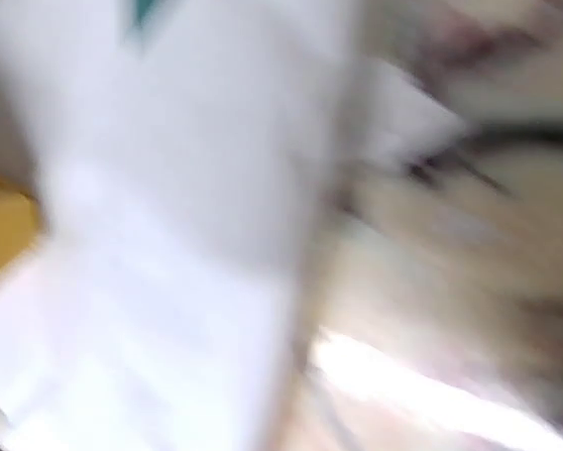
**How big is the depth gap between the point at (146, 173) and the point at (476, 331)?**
approx. 0.023 metres

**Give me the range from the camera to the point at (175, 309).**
approx. 0.152 metres

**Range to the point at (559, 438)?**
approx. 0.118 metres

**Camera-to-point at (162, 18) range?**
approx. 0.130 metres

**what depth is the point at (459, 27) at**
approx. 0.114 metres

